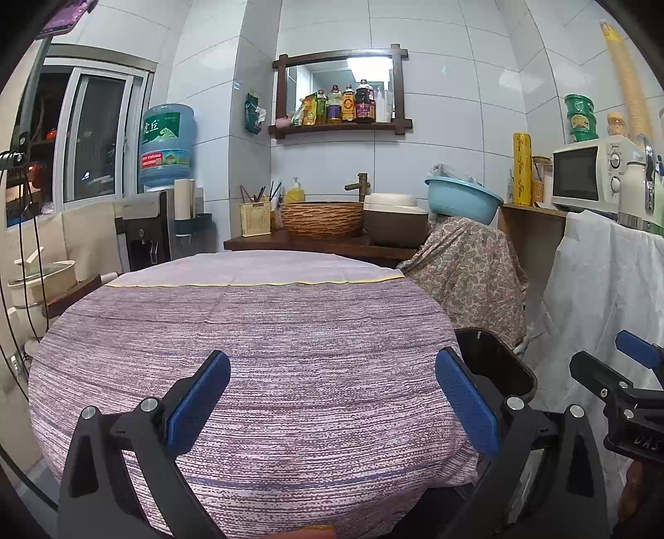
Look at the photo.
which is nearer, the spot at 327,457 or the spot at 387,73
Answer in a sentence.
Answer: The spot at 327,457 is nearer the lens.
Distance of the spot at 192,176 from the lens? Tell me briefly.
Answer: Looks like 102.4 cm.
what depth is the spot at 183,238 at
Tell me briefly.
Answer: Close to 92.2 cm.
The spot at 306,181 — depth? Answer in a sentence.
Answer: That's 131.1 cm.
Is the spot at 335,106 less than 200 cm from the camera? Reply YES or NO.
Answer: YES.
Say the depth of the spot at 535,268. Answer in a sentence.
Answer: I'd say 97.0 cm.
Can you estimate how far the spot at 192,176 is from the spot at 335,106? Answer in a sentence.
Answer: That's roughly 78.0 cm.
